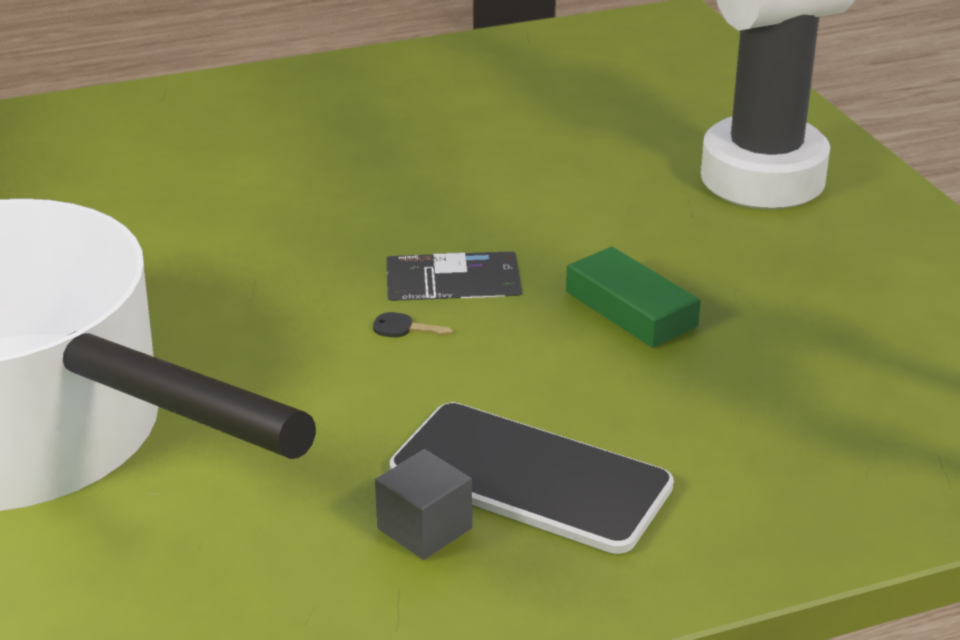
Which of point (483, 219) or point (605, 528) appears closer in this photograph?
point (605, 528)

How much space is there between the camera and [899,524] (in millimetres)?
824

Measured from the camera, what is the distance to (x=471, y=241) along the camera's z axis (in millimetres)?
1067

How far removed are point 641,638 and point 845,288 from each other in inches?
13.73

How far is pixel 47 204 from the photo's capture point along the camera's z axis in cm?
91.9

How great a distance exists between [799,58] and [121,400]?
1.655 feet

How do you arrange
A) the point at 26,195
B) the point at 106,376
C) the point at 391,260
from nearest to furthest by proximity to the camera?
the point at 106,376 → the point at 391,260 → the point at 26,195

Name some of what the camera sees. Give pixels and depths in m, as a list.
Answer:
- phone (545,477): 0.845 m
- card (453,276): 1.028 m

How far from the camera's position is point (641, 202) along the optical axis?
1.11 m

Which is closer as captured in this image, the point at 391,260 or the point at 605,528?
the point at 605,528

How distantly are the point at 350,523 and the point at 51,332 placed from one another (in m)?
0.26

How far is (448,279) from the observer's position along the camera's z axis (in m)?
1.02

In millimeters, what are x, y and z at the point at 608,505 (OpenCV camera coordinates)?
(67, 97, 825)

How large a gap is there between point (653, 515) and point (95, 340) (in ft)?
0.98

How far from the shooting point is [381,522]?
816mm

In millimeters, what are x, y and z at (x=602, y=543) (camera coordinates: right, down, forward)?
(62, 113, 804)

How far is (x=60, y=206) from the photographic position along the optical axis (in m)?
0.92

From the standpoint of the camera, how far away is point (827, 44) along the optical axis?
3.42 m
